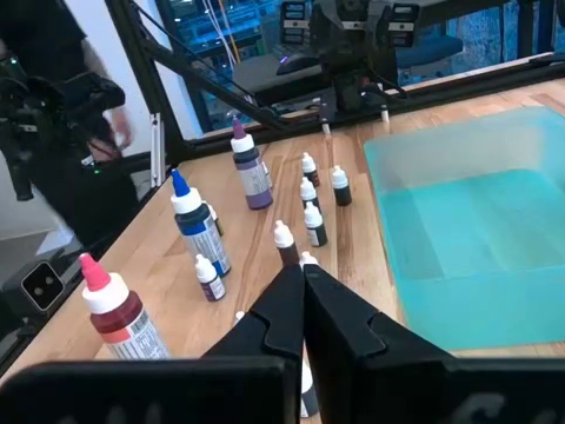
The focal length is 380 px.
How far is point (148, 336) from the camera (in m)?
0.272
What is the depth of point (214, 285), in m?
0.360
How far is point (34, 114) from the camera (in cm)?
65.0
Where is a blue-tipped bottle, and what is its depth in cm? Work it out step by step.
Position in the image: (198, 230)
Edges: (173, 169), (213, 265)
Apparent size = √((213 - 173)² + (265 - 169)²) = 104 px
Real size ≈ 10.1 cm
Distance from the camera = focal length · real size / apparent size = 380 · 10.1 / 104 = 36.9 cm
